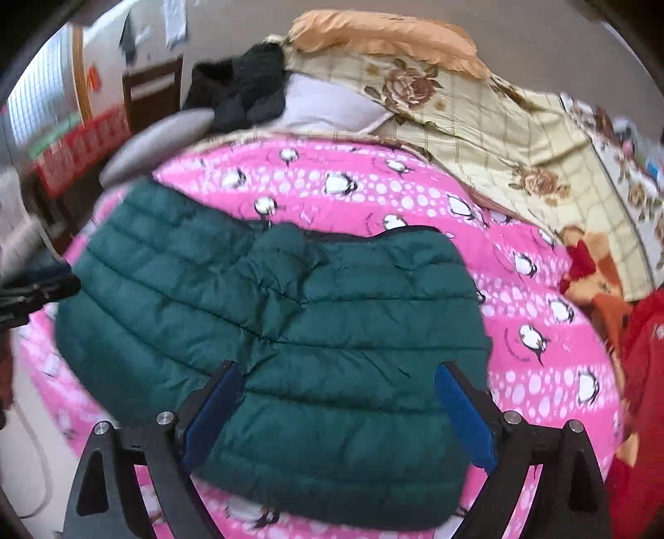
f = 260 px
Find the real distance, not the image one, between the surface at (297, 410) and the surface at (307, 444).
0.023 m
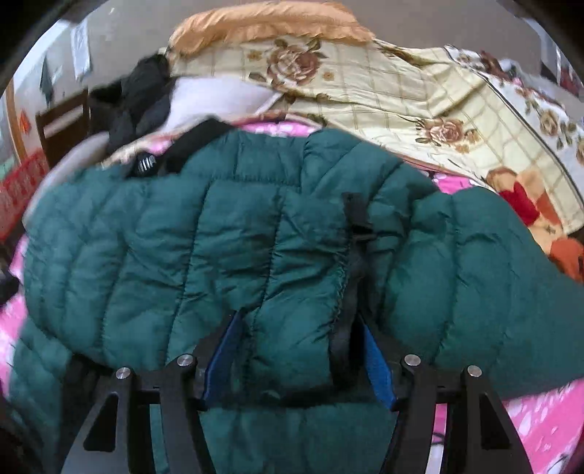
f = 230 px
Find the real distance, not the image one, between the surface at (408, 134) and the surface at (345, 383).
0.732 m
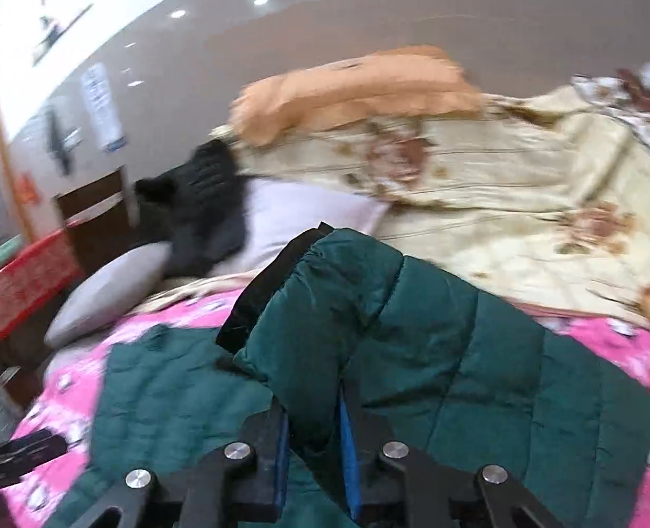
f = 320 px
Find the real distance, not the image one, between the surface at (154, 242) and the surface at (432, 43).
1.144 m
